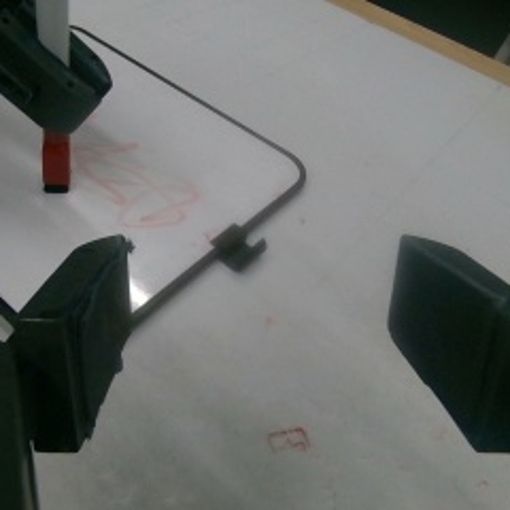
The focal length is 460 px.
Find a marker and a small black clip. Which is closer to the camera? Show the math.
Marker: pixel (58, 35), depth ≈ 15.6 cm
Small black clip: pixel (239, 253), depth ≈ 19.9 cm
Depths: 15.6 < 19.9
Closer to the camera: marker
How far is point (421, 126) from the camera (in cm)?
30.1
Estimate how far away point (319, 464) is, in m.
0.150
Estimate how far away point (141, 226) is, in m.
0.201
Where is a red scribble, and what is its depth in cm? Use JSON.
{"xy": [154, 198], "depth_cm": 21.3}
